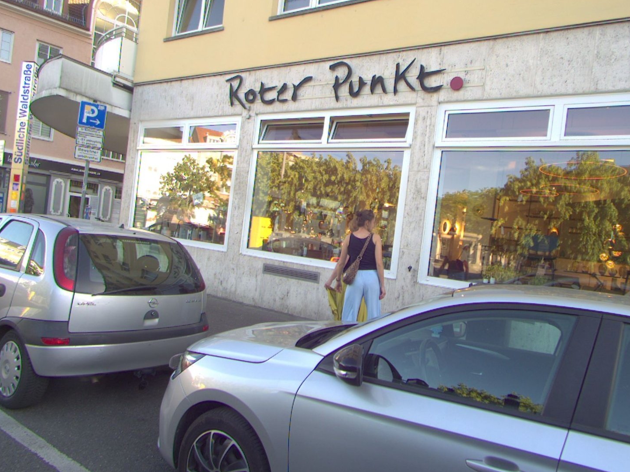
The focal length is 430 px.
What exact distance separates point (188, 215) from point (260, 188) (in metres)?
2.17

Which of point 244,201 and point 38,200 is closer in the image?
point 244,201

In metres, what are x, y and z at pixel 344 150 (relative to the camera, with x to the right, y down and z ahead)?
(0.51, -1.37, 7.22)

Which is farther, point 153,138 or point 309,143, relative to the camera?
point 153,138

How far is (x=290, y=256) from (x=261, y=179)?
1766 millimetres

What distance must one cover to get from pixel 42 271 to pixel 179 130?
8.58m

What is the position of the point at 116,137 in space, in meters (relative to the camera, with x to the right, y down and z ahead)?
(-5.90, -2.83, 13.38)

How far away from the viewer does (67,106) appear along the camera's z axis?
10.4 metres

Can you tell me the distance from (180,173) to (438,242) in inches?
293

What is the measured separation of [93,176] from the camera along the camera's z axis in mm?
26001

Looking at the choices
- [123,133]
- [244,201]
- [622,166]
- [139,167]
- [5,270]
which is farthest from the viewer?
[123,133]

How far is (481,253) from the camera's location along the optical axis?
1099cm

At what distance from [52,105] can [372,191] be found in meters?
8.11

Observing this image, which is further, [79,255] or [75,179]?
[75,179]

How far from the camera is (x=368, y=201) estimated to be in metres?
12.3

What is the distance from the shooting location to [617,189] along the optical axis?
11756mm

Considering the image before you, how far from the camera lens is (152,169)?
1074 centimetres

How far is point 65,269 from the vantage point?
11.0 ft

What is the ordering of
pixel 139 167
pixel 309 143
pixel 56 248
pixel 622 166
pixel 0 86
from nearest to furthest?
pixel 56 248 < pixel 622 166 < pixel 309 143 < pixel 139 167 < pixel 0 86

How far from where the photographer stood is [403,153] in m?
6.48

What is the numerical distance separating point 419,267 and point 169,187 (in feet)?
24.2

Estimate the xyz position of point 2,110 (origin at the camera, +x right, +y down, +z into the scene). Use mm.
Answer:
(-16116, -6231, 23584)

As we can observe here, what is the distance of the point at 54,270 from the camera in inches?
130
